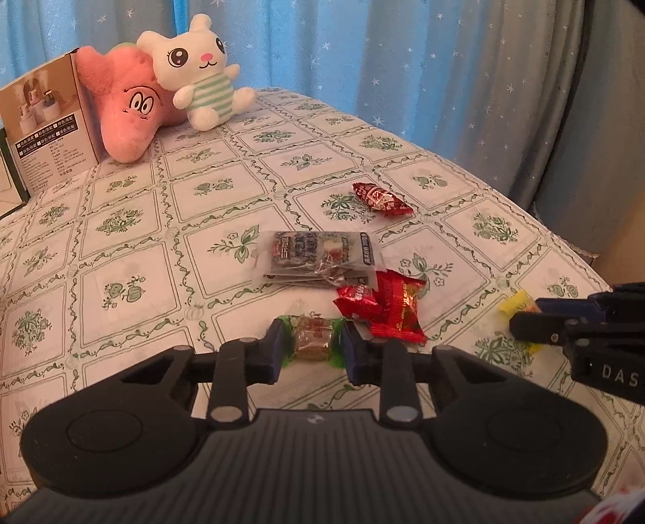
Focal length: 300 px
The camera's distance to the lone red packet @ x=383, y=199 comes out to 245 millimetres.
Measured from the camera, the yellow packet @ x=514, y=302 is 169 millimetres away.
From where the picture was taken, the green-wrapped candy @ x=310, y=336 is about 140 millimetres away.
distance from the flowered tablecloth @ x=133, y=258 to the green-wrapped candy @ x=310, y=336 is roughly 164 millimetres
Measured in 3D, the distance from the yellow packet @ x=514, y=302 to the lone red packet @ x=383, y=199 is 134 millimetres.
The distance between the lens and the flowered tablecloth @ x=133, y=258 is 211 millimetres.
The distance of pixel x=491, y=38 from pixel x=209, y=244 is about 987 millimetres.
